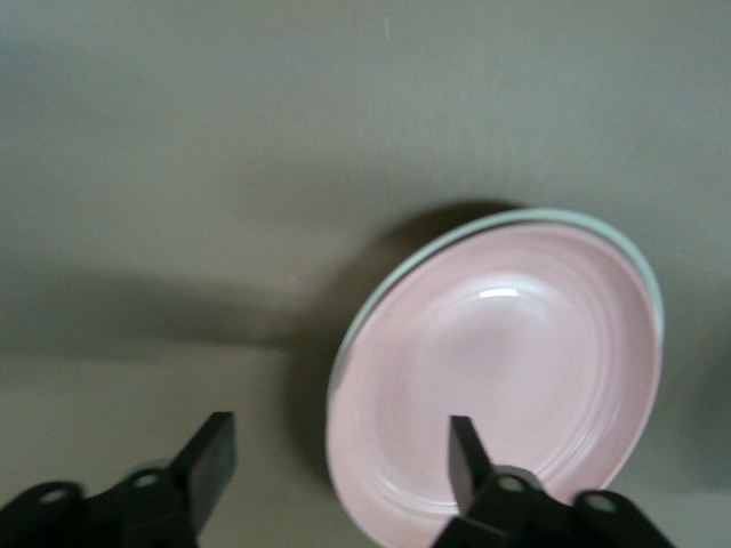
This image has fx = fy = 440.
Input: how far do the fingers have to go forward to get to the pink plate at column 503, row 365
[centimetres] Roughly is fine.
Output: 7
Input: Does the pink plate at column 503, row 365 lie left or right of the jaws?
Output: right
